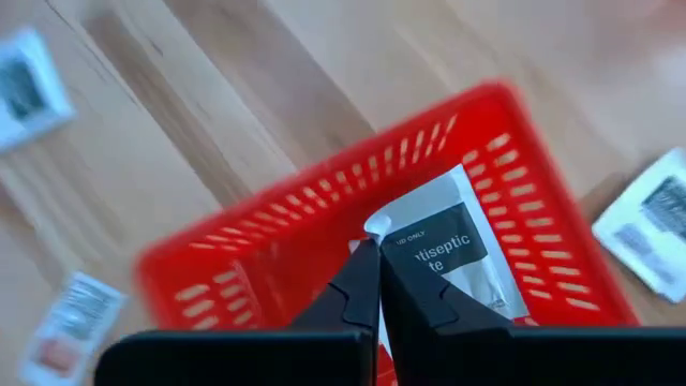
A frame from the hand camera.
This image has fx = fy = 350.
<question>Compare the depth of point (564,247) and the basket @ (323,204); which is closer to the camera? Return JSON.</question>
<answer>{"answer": "point (564,247)"}</answer>
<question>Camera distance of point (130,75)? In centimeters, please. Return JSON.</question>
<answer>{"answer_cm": 18.8}</answer>
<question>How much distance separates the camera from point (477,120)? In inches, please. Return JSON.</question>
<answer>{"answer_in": 5.6}</answer>
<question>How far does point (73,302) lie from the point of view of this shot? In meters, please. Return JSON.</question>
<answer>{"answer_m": 0.191}</answer>
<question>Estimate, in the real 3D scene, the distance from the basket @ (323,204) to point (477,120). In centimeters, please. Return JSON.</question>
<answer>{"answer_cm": 7.9}</answer>
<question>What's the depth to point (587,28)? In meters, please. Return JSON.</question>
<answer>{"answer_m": 0.179}</answer>
